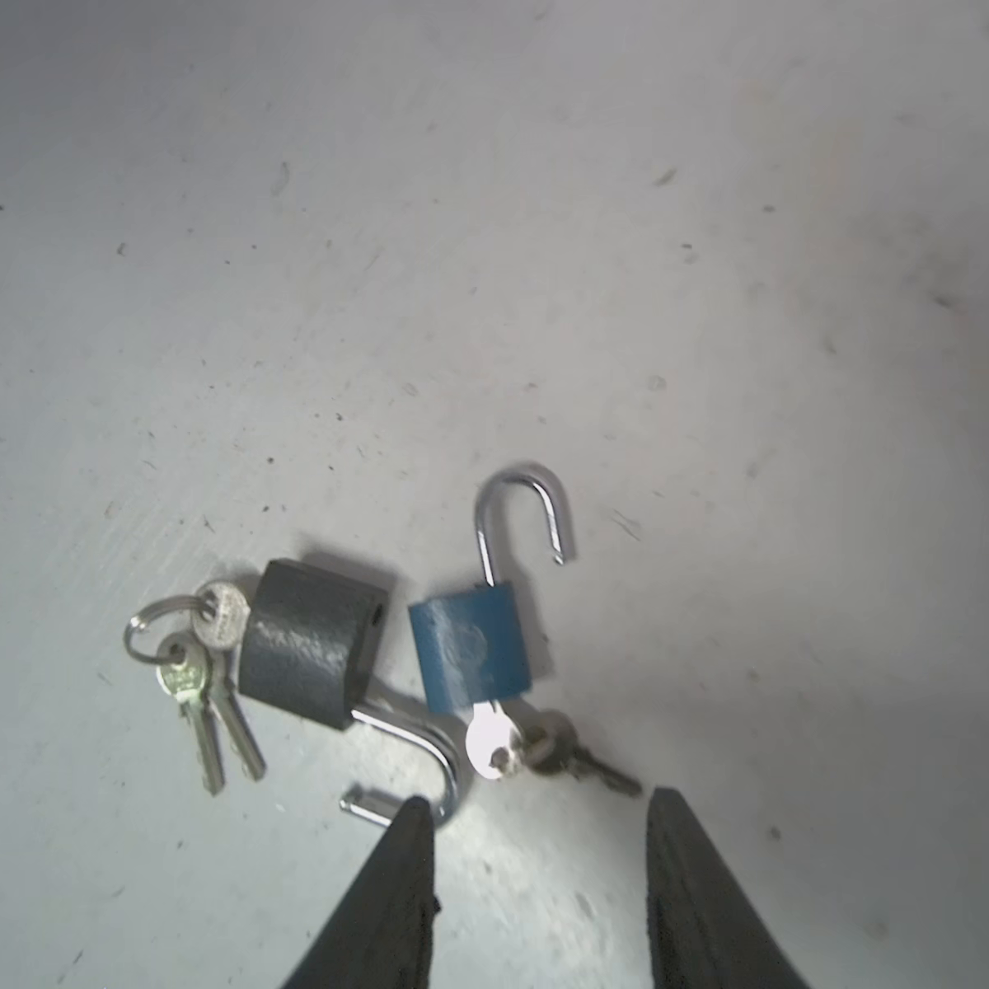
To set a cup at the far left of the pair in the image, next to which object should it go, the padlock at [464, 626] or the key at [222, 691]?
the key

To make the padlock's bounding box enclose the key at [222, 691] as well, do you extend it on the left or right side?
left

